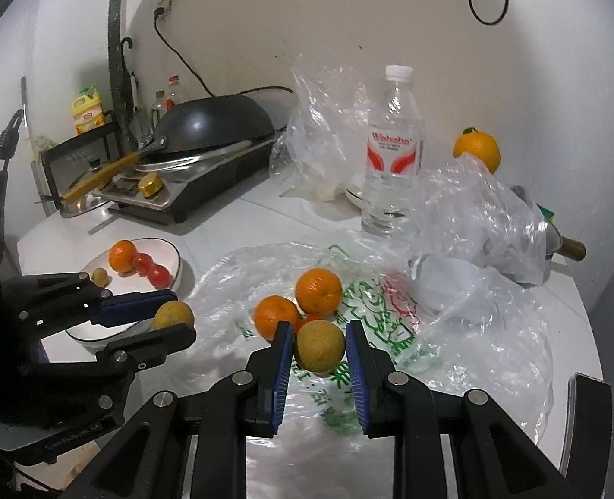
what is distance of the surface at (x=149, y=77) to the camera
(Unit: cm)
The depth is 76.3 cm.
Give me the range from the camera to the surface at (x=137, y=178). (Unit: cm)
41.6 cm from the camera.
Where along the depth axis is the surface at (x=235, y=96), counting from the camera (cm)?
The depth is 51.2 cm.
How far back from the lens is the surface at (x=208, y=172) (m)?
Roughly 0.398 m from the viewpoint.
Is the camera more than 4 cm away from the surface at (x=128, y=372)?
Yes.
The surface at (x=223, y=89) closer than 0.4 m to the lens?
No.
